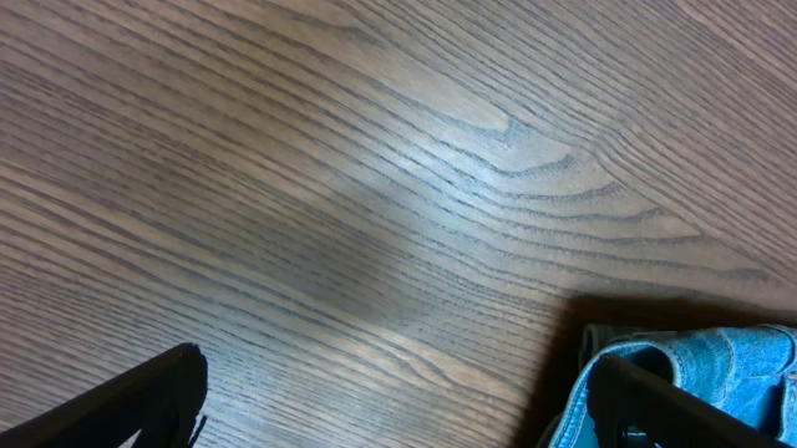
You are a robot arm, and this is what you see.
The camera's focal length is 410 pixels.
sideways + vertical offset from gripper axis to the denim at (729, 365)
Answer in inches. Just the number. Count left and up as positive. (-6.5, -3.1)
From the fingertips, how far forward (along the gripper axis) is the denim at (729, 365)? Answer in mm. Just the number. 78
